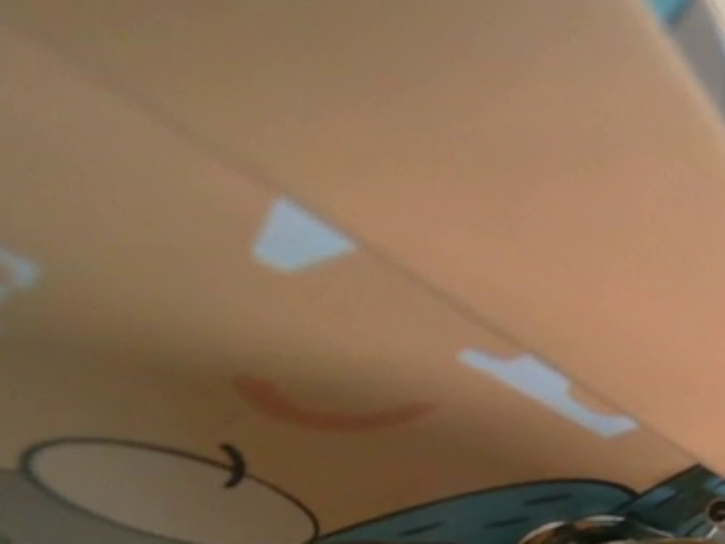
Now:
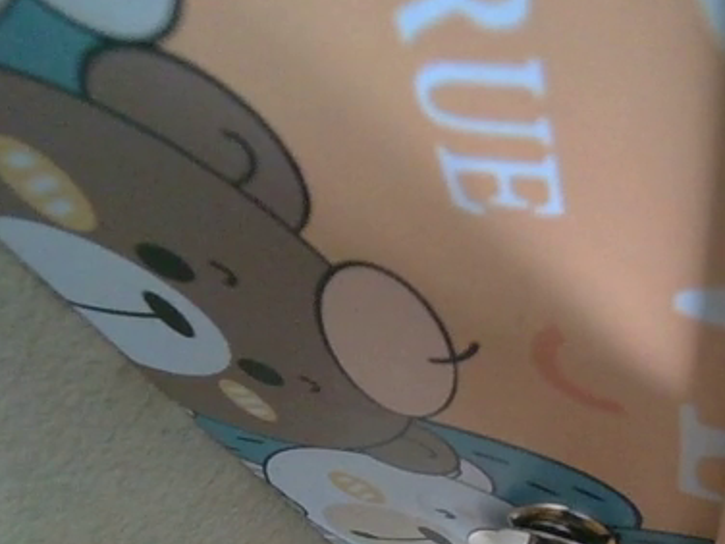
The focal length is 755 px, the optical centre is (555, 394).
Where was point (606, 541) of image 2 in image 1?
moved
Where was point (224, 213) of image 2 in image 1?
out of view
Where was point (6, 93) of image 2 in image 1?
out of view
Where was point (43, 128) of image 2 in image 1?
out of view
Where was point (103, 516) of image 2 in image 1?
out of view
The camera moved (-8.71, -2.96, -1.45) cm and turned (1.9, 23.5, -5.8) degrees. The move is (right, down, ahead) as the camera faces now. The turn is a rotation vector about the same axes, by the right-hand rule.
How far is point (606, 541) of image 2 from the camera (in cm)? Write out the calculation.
Same point in image 1: it moved, so can't triangulate
Depth ~ 8.6 cm
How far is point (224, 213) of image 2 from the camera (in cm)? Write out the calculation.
Same point in image 1: out of view, so can't triangulate
Depth ~ 5.3 cm
